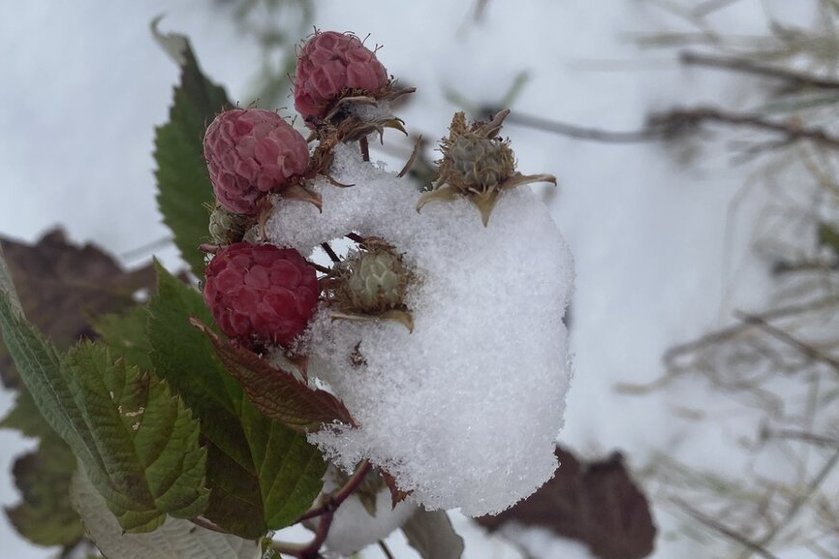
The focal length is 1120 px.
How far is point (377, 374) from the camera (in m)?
0.168
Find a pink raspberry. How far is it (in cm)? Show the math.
Location: (261, 293)
Endpoints: (205, 278), (314, 305)
Apparent size = sqrt((314 - 205)^2 + (305 - 278)^2) = 112 px
Actual size ≈ 1.6 cm
Distance = focal length * actual size / apparent size = 1120 * 1.6 / 112 = 16.0 cm
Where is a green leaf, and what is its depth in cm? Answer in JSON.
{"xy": [106, 415], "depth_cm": 16.4}
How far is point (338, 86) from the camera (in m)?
0.176
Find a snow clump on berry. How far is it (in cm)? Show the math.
Location: (455, 345)
Endpoints: (351, 145), (494, 512)
Apparent size = sqrt((494 - 351)^2 + (512 - 145)^2) = 394 px
Actual size ≈ 5.9 cm
Distance = focal length * actual size / apparent size = 1120 * 5.9 / 394 = 16.8 cm
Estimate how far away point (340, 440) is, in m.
0.171
